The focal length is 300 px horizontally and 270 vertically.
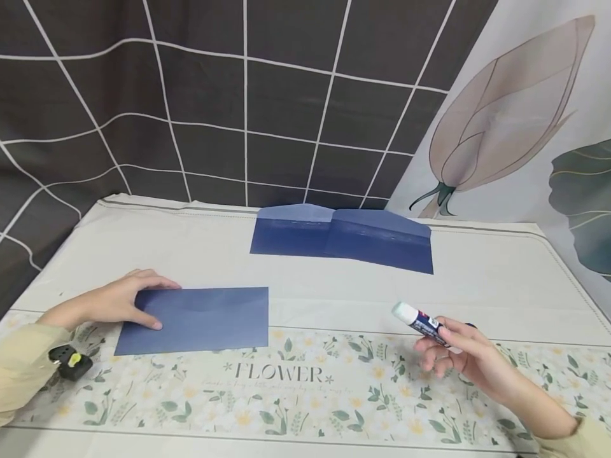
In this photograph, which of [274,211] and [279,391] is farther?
[274,211]

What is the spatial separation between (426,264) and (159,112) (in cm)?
56.2

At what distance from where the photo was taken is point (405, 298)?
1.724ft

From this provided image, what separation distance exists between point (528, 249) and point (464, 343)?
42.0 cm

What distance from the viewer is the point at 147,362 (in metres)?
0.424

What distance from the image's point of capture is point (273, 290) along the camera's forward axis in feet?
1.707

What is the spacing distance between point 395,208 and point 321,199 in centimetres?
16.8

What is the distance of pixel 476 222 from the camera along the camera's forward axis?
682mm

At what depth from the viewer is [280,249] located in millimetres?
595

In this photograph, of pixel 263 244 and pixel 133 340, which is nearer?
pixel 133 340

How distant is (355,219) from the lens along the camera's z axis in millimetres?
651

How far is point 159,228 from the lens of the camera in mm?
606

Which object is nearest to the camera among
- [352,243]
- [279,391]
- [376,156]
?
[279,391]

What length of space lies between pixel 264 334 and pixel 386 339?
19.3 cm

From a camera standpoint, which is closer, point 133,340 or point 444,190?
point 133,340

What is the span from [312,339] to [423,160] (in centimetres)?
41.2

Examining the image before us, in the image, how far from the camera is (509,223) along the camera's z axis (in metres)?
0.679

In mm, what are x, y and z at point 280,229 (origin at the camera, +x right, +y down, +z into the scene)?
(-53, 0, 631)

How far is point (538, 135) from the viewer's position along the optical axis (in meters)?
0.507

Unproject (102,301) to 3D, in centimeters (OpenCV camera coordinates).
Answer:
(-26.6, 10.6, 39.8)

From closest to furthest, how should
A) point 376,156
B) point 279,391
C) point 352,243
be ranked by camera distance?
point 279,391 → point 376,156 → point 352,243

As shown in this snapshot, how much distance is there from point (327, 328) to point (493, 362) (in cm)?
23.2

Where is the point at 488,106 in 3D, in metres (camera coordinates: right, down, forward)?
(0.298, -0.222, 0.481)
